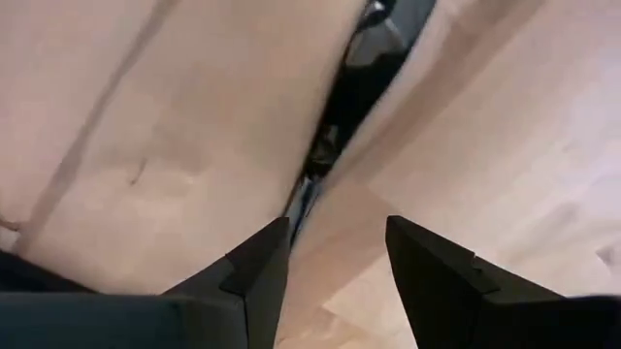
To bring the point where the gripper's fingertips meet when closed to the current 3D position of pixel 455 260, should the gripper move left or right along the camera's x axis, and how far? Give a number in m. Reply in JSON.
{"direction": "right", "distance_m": 0.023}

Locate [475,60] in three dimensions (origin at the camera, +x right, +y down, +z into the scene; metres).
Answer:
(0.059, -0.042, 0.113)

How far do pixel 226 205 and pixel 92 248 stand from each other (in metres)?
0.07

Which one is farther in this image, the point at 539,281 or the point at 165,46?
the point at 539,281

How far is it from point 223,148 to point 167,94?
1.08 inches

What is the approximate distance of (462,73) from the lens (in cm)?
11.4

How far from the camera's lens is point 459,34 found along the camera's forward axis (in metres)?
0.11

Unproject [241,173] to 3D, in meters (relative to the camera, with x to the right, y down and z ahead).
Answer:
(-0.029, -0.002, 0.128)

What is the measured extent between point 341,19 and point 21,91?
4.44 inches

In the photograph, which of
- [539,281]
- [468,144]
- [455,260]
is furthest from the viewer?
[539,281]

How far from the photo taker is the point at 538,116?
12.4 centimetres

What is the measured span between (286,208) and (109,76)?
0.08 metres

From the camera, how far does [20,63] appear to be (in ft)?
0.34

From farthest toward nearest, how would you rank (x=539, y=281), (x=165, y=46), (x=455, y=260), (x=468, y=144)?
1. (x=539, y=281)
2. (x=468, y=144)
3. (x=165, y=46)
4. (x=455, y=260)

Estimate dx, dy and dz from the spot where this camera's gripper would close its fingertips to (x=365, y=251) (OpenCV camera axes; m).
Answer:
(0.015, 0.016, 0.041)

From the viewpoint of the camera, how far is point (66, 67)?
105 millimetres

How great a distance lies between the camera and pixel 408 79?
0.375ft

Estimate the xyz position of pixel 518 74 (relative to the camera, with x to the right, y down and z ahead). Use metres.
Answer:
(0.076, -0.038, 0.116)

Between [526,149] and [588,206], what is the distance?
0.05 metres

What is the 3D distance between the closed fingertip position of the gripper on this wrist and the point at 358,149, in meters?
0.04

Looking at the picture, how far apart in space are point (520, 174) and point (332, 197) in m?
0.08

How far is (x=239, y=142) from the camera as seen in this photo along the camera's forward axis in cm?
12.2

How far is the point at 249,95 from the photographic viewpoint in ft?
0.37

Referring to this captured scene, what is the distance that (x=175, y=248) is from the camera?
0.470 feet

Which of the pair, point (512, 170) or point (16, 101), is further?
point (512, 170)

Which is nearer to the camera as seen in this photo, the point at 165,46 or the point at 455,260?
the point at 455,260

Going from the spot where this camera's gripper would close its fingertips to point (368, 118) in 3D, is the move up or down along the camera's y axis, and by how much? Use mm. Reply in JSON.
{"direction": "up", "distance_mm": 42}
